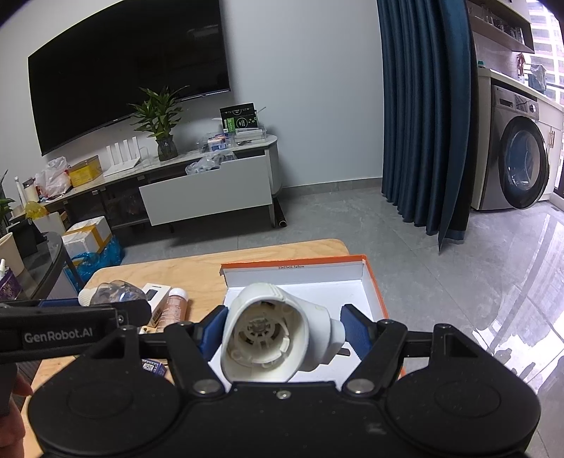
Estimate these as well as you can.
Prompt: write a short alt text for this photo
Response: a black gripper reaches over a wooden table in a living room with a wall-mounted tv and a washing machine in the background.

Prompt: What's the depth of the bottle at pixel (113, 291) in this frame?
Response: 15.4 cm from the camera.

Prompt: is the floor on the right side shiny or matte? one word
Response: shiny

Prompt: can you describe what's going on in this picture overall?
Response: it's a living room seen past a black gripper, with a wooden table holding a white tray and some small items just ahead. behind that there's a big tv on the wall above a cluttered stand with a plant on it. over on the right there's a dark curtain and a front-loading washing machine.

Prompt: Which is nearer to us in this shot, the spot at (192, 163) or the spot at (319, 264)?
Response: The spot at (319, 264) is the nearer one.

Prompt: How far off is the spot at (121, 271) from whoever took this picture?
Response: I'd say 51.0 cm.

Prompt: Find the distance between the spot at (121, 271) and the spot at (305, 353).
Response: The distance is about 54.7 cm.

